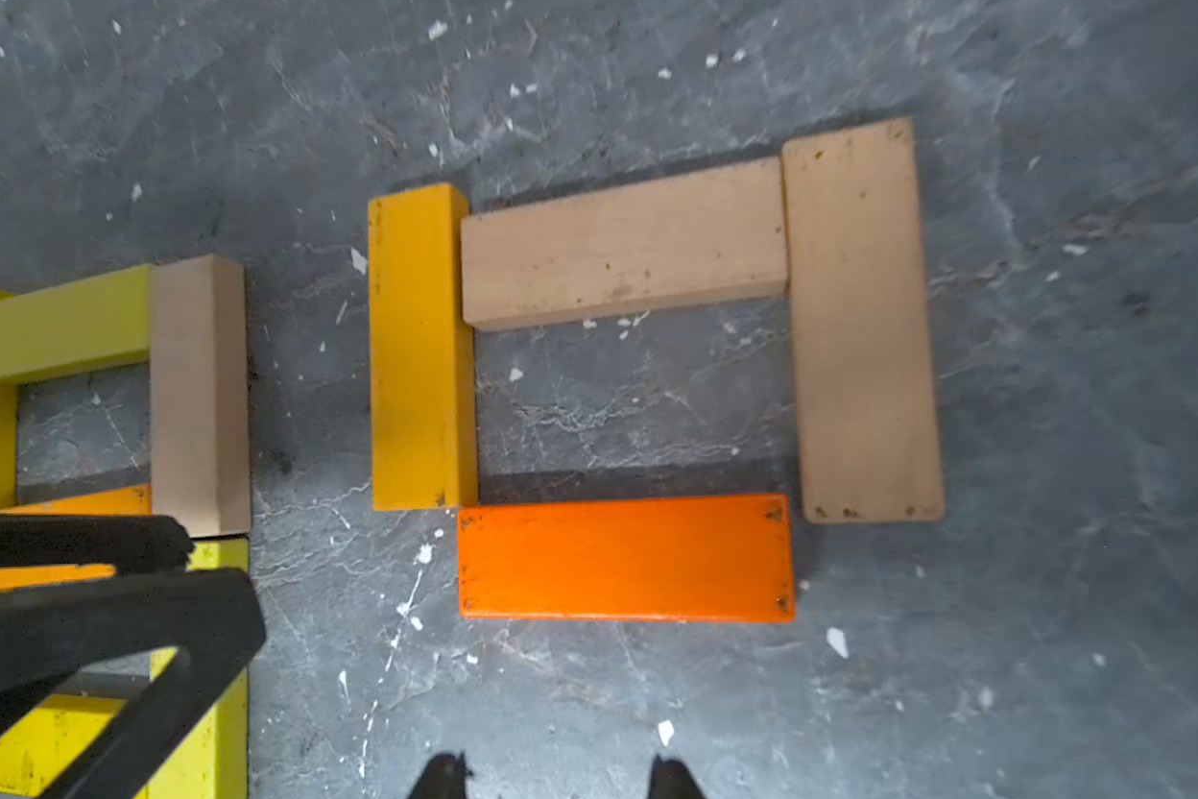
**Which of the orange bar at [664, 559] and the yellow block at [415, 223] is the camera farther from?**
yellow block

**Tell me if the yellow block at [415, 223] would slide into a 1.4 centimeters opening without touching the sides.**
no

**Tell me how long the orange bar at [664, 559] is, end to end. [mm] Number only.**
89

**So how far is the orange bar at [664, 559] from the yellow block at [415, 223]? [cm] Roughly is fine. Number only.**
12

